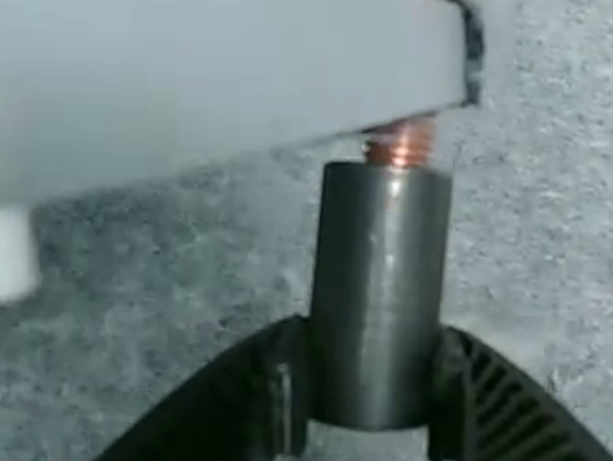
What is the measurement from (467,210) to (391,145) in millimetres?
180

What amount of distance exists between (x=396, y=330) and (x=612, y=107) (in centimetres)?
26.5

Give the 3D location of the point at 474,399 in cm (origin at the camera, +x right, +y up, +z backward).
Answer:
(2.2, -2.2, -11.0)

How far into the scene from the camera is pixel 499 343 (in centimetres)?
24.9

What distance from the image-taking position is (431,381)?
0.395 feet

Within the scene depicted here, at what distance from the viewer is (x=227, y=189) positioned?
288mm

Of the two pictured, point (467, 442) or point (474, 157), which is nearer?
point (467, 442)

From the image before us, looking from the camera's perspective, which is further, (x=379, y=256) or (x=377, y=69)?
(x=379, y=256)

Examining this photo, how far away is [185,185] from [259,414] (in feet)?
0.613

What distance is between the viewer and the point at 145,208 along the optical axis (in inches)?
10.97

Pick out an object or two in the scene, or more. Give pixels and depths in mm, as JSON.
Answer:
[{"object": "dark sleeve", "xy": [377, 296], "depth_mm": 117}]

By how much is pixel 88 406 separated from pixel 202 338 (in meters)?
0.034

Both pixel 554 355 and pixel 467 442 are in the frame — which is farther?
pixel 554 355

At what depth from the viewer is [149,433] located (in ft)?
0.333

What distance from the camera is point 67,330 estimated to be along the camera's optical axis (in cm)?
24.3

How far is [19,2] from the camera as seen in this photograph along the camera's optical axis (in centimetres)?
5.5

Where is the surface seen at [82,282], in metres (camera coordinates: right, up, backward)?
(-0.063, -0.014, -0.255)

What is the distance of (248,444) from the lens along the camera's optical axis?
0.103m
